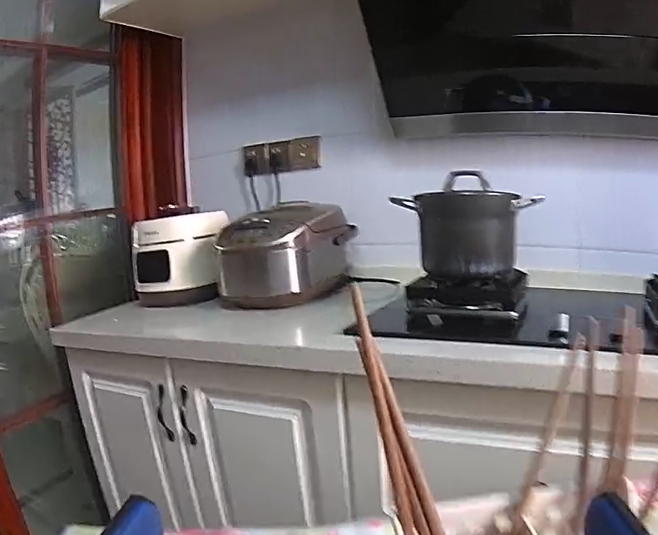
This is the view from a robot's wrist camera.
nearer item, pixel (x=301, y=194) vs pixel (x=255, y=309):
pixel (x=255, y=309)
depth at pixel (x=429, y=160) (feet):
4.2
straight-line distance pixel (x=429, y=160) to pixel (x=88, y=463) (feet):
4.4
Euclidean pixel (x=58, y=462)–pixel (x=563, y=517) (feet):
4.8
